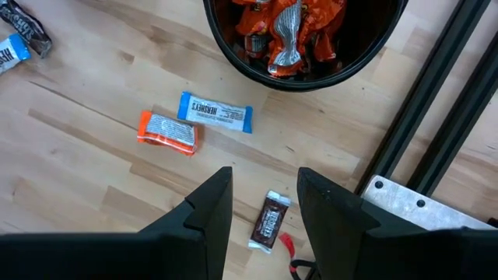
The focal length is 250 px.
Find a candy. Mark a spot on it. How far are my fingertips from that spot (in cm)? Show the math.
Where the fingertips would meet: pixel (272, 181), depth: about 10.9 cm
Candy: pixel (203, 111), depth: about 30.6 cm
Ahead = object depth - fingertip depth = 30.6 - 10.9 = 19.7 cm
Right of the fingertips: about -6.4 cm
Down from the fingertips: about -5.1 cm
Straight-line distance = sqrt(ahead^2 + right^2 + down^2) = sqrt(19.7^2 + (-6.4)^2 + (-5.1)^2) = 21.3 cm
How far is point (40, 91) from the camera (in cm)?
33.1
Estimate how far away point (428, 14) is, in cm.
28.5
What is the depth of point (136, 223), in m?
0.351
